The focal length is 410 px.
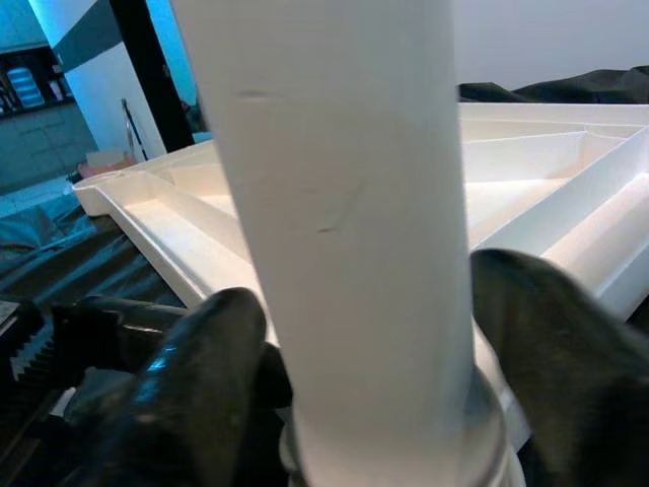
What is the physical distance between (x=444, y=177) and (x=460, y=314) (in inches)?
1.08

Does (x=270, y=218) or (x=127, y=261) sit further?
(x=127, y=261)

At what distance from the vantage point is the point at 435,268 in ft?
0.234

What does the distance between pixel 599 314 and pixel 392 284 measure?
34 mm

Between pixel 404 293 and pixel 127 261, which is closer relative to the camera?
pixel 404 293

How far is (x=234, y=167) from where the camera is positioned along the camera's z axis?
6.7 cm

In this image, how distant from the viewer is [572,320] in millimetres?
66

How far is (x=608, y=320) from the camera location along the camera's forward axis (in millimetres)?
65

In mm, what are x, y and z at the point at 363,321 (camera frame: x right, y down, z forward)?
(7, 15, 72)

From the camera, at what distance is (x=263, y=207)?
0.068m

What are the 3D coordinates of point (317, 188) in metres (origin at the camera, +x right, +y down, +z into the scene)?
(-0.001, -0.008, 0.064)

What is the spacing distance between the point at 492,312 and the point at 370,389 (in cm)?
2.7

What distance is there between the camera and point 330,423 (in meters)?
0.084

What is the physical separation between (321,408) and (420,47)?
0.069 m

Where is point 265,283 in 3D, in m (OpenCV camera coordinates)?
(-0.011, 0.009, 0.078)

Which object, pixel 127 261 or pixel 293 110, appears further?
pixel 127 261

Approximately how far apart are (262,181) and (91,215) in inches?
18.93

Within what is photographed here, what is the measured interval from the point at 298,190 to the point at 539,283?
47 mm

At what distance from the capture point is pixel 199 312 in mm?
85

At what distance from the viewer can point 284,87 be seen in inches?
2.36

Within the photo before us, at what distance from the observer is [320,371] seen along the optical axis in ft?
0.258
